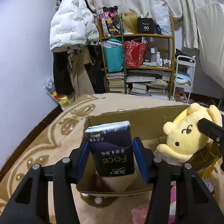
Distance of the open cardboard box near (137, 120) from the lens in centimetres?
~22.2 centimeters
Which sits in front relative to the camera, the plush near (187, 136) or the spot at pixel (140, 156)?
The spot at pixel (140, 156)
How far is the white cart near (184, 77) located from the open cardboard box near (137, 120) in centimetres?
~94.0 centimeters
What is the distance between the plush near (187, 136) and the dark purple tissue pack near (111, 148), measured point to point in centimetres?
~10.2 centimeters
